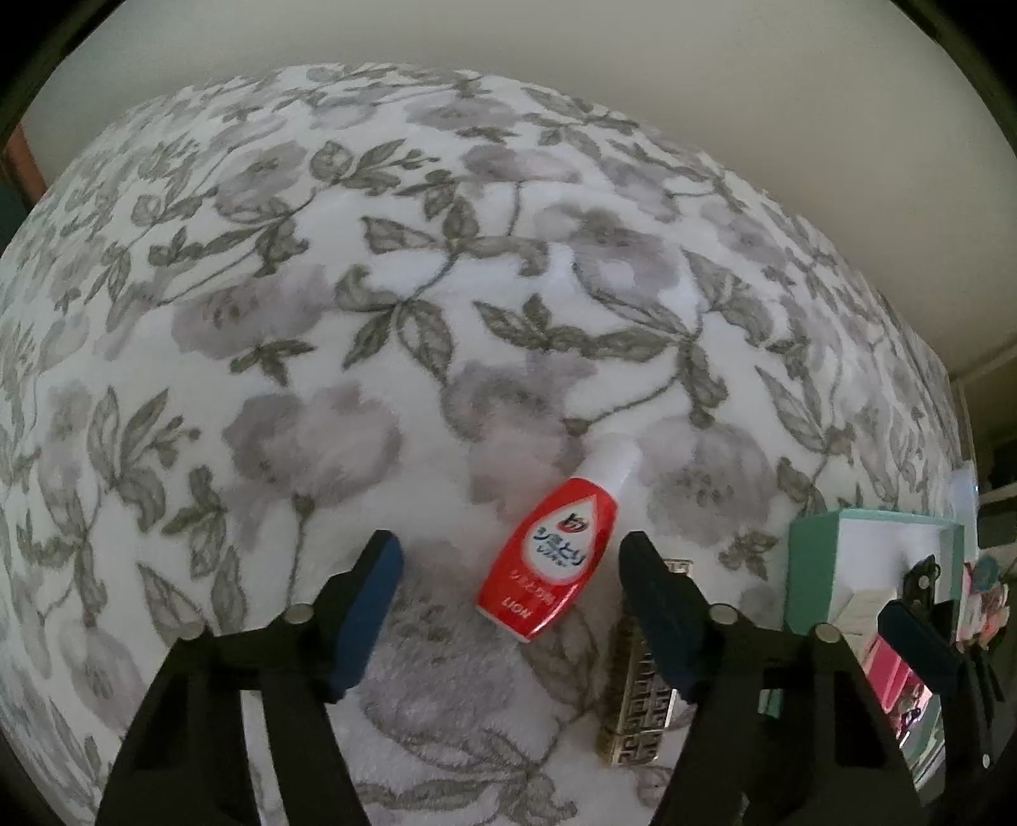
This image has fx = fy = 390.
Does the bottle near (545, 563) fit in 4.5 cm of space side to side? -> Yes
Tell me the distance from the viewpoint to the bottle near (545, 563). Tell me briefly. -> From the viewpoint of this photo, the bottle near (545, 563) is 10.9 cm away.
what is distance of the bedspread near (305, 308) to the camera
Tell me briefly. -> The bedspread near (305, 308) appears at a camera distance of 13.5 cm.
